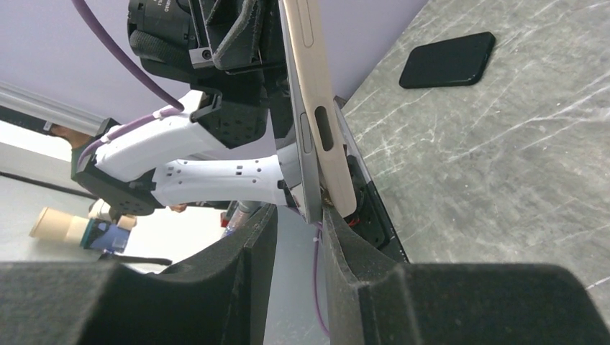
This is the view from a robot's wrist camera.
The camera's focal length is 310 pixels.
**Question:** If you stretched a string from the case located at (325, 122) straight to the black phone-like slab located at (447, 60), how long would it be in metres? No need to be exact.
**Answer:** around 0.42 m

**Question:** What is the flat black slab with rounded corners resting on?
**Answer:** It is lying on the grey veined surface.

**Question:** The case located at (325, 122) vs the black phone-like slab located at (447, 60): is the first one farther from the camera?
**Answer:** no

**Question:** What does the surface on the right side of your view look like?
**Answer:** It is a grey, marble-like surface with darker veins running through it.

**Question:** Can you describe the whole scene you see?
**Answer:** Two dark gripper fingers reach in from the bottom edge, by the end of a long, thin, pale object with rounded ends and slots. To the right is a grey veined surface with a flat black slab on it, and to the left is a black and white robotic arm with a purple cable. Pale surfaces fill the background, with a beige and blue cylindrical item at the lower left.

